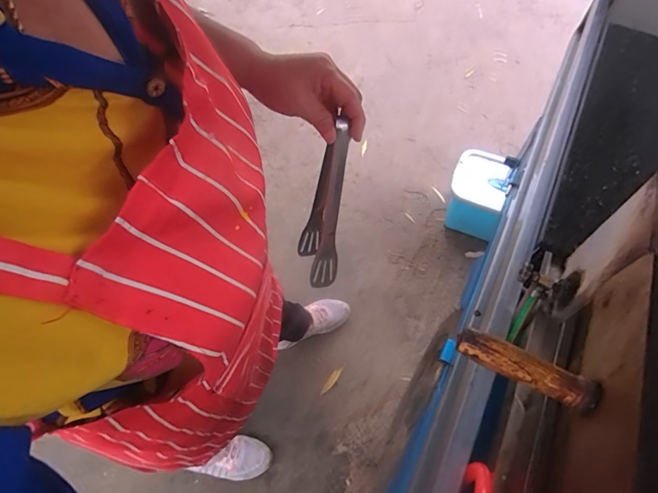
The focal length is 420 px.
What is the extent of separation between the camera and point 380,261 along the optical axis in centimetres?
154.3

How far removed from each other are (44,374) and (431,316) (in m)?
1.320

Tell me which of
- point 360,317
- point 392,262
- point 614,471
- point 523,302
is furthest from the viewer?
point 392,262

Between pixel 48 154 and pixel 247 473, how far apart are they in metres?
1.134

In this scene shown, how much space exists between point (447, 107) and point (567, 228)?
1603 mm

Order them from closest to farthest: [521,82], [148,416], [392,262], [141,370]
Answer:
1. [141,370]
2. [148,416]
3. [392,262]
4. [521,82]

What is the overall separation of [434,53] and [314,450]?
2.047 metres

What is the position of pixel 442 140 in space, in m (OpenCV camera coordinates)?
(0.526, -0.489, 1.922)

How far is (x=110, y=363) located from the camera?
8.37 inches

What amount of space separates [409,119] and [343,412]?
4.623ft

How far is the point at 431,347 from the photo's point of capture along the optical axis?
1.178m

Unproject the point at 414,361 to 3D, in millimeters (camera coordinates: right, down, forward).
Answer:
(265, 359, 1291)

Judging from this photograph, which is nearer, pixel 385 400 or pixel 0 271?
pixel 0 271

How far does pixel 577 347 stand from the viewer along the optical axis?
1.419 feet

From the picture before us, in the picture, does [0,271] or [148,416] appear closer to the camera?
[0,271]

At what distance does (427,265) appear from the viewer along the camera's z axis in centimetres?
150.4

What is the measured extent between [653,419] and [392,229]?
1348 mm

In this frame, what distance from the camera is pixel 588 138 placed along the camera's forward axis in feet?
2.447

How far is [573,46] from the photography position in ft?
3.447

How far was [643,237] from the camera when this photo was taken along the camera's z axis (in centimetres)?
40.6

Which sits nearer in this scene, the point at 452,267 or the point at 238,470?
the point at 238,470

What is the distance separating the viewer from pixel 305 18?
7.755 feet

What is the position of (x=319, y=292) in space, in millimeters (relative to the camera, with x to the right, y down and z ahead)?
(-31, 153, 1388)
